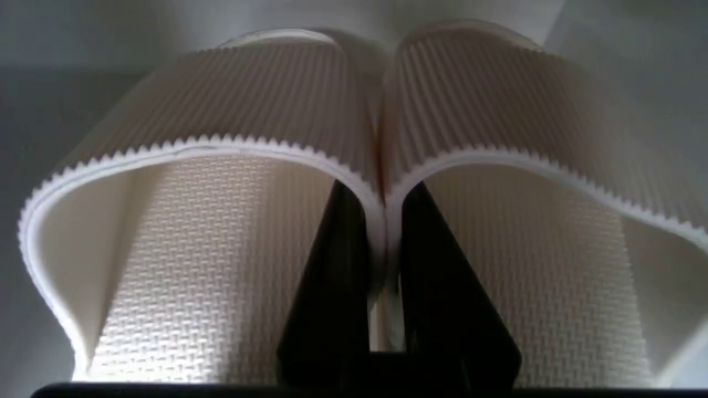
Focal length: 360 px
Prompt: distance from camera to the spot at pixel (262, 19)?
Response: 22.6 centimetres

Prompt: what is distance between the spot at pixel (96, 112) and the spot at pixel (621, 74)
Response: 38.2 centimetres

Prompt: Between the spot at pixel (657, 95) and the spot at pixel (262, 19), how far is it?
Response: 28.6 centimetres

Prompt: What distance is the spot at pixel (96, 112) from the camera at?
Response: 24.5 centimetres

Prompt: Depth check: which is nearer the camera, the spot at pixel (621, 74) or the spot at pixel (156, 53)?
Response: the spot at pixel (156, 53)

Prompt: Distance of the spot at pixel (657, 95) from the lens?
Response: 26.3 centimetres

